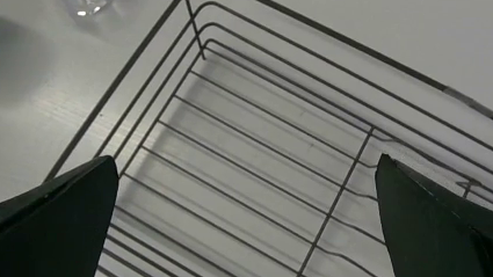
Input: Is the gripper going to be short of the dish rack at x=247, y=121 even after moving 11 cm in the direction it points? Write 1 for yes and 0 for no.
Output: 1
